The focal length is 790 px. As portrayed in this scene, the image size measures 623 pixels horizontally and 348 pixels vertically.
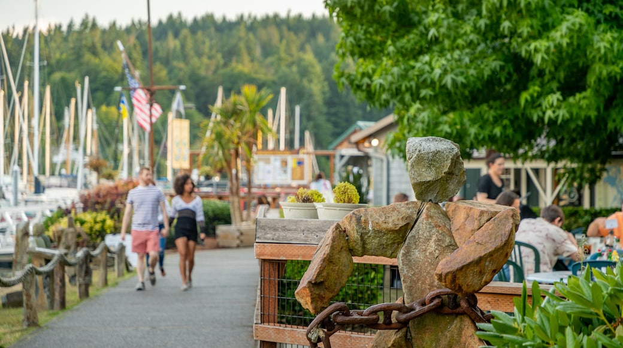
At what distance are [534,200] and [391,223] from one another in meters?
19.4

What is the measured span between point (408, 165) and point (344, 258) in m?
0.51

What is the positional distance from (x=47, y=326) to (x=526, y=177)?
16224 mm

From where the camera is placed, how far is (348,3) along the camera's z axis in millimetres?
11500

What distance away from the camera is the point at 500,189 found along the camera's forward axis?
33.0 ft

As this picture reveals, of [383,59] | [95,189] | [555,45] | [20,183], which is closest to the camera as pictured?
[555,45]

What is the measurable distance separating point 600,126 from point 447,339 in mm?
8824

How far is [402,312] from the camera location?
3.26 meters

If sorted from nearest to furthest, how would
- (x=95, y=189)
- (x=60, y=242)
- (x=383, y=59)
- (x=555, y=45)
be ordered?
1. (x=555, y=45)
2. (x=383, y=59)
3. (x=60, y=242)
4. (x=95, y=189)

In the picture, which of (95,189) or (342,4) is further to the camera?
(95,189)

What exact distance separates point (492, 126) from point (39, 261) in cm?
661

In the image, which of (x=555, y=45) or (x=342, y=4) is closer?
(x=555, y=45)

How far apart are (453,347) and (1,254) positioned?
14.0m

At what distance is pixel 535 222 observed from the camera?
8328 mm

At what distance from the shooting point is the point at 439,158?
342cm

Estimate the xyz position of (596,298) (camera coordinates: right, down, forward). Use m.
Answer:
(0.86, 0.38, 2.38)

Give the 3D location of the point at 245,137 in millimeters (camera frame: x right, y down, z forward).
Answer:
(-2303, -1261, 27359)

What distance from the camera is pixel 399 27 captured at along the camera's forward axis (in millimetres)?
12133

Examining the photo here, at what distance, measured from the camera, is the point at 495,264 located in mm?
3064

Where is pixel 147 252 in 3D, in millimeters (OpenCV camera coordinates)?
(-2449, 1173, 11711)

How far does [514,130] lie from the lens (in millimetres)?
11148

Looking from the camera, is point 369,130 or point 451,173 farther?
point 369,130

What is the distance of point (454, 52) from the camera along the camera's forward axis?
10703 millimetres
